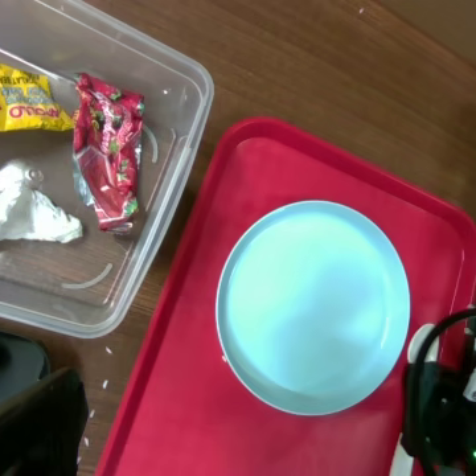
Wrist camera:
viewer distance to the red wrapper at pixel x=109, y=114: 32.9 centimeters.
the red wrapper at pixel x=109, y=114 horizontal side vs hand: Left.
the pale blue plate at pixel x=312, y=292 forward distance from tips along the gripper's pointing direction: 26.1 centimeters.
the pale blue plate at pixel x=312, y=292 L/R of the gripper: Right.
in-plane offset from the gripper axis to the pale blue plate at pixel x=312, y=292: Right 1.5 centimeters and down 14.5 centimeters.
